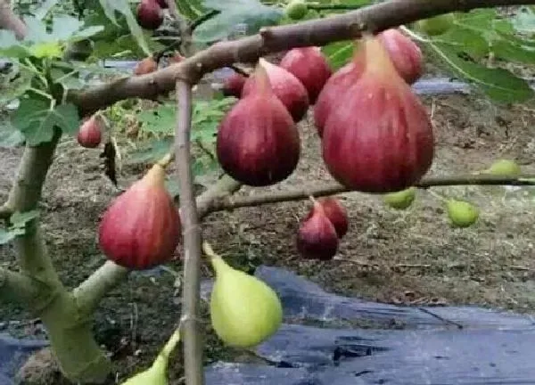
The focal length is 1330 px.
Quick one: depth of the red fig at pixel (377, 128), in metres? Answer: 0.712 m
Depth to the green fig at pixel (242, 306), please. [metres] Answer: 0.782 m
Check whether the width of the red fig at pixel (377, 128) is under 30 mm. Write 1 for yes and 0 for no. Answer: 0
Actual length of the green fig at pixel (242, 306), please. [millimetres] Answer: 66 mm
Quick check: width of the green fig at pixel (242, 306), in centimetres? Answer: 4.1 cm
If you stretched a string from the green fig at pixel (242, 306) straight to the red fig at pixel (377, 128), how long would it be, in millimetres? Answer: 144 mm
